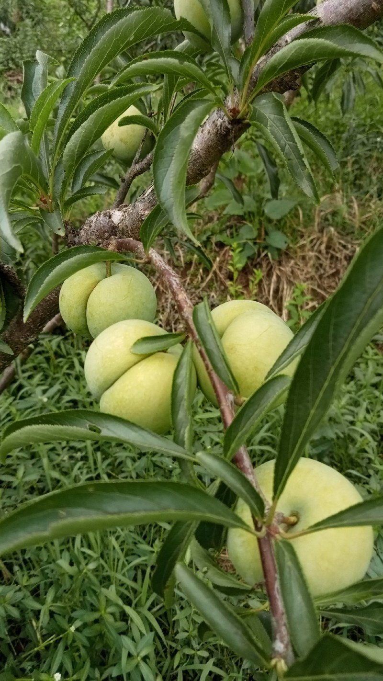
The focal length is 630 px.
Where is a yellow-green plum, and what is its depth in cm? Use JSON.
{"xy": [310, 508], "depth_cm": 27.2}
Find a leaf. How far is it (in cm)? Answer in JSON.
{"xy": [107, 50], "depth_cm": 32.4}
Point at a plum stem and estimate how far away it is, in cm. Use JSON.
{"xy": [241, 457], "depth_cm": 27.0}
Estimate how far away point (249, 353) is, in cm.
30.5
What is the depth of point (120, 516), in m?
0.20
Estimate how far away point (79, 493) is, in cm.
21.0
